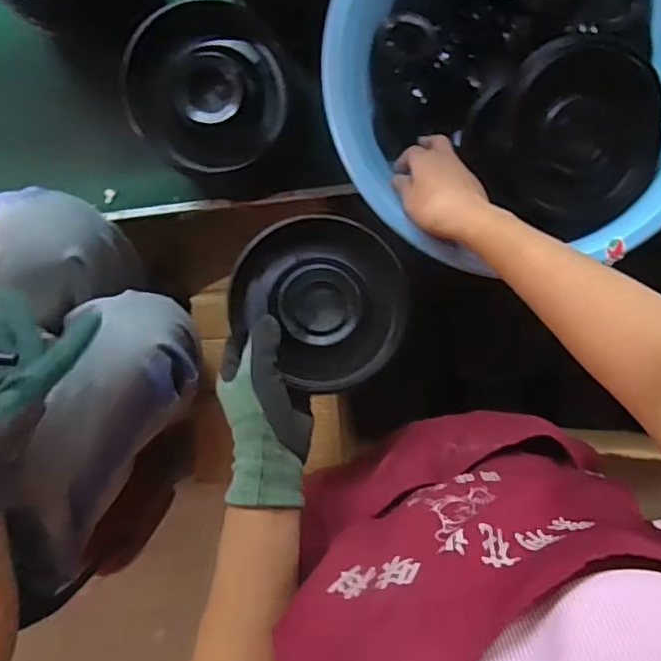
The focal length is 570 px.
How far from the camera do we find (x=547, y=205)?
1.808ft

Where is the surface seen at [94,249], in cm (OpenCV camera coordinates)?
(-25.1, -8.7, 66.2)

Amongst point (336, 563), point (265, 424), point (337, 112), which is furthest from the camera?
point (337, 112)

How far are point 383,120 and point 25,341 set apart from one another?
404 millimetres

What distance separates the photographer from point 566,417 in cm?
86.2

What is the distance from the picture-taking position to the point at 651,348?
0.34 meters

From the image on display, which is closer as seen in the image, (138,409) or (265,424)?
(265,424)

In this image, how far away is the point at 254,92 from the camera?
576mm

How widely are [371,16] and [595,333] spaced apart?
1.249ft

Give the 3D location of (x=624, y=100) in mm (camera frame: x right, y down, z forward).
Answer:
(283, -220, 527)

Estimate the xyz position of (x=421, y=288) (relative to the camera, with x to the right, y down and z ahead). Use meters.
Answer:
(0.151, -0.067, 0.913)

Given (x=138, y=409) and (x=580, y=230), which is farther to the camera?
(x=138, y=409)

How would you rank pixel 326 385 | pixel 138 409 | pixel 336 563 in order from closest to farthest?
1. pixel 336 563
2. pixel 326 385
3. pixel 138 409

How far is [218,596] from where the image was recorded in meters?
0.43

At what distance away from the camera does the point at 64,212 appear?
604mm

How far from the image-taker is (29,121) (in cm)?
72.4

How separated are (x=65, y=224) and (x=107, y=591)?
1.30m

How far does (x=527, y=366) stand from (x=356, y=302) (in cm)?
47.4

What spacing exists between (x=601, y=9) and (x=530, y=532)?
538mm

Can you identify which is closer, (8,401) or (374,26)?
(8,401)

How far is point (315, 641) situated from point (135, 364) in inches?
14.45

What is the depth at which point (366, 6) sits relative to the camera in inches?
21.36

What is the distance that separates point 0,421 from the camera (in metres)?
0.48
